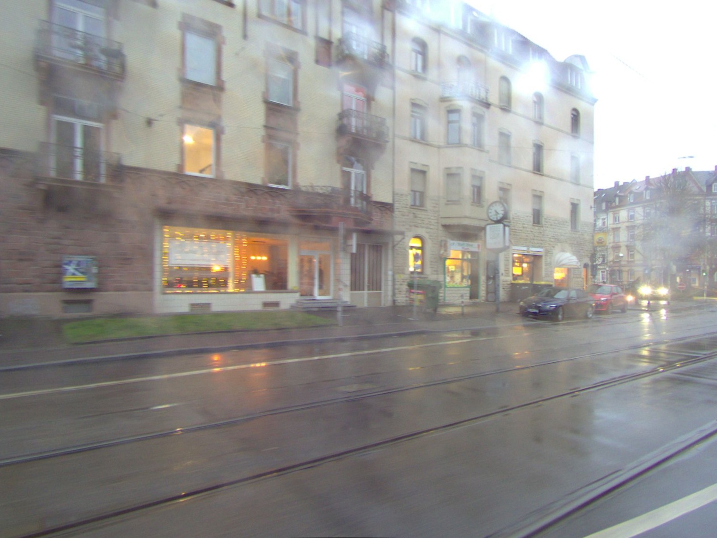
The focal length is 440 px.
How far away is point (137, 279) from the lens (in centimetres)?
1549

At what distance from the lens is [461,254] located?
26634 mm

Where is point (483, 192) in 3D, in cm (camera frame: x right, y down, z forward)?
(721, -427, 2575)

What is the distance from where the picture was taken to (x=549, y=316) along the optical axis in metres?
20.0

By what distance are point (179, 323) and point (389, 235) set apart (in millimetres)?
13067

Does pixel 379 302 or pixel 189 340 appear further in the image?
pixel 379 302

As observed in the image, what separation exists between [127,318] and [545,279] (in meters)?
24.5

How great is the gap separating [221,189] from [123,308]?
5.62m

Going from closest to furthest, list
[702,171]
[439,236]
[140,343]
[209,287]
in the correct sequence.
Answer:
[140,343] → [209,287] → [439,236] → [702,171]

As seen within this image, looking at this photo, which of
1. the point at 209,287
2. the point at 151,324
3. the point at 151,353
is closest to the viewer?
the point at 151,353

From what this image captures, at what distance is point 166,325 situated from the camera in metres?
11.3

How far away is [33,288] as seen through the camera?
13716 millimetres

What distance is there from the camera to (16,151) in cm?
1348

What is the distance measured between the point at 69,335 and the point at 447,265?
63.7ft

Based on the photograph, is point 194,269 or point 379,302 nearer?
point 194,269

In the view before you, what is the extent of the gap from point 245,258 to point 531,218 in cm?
1981

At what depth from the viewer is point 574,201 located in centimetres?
3434

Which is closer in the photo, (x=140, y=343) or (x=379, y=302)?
(x=140, y=343)

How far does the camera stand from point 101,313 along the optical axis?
14.9 m

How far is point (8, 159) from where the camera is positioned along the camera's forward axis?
43.7 ft

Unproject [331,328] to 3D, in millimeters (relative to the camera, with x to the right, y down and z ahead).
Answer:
(-847, 1800, 13820)

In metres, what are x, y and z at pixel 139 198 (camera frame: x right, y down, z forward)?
(-7.85, -2.42, 15.62)

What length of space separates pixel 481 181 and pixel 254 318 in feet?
56.2
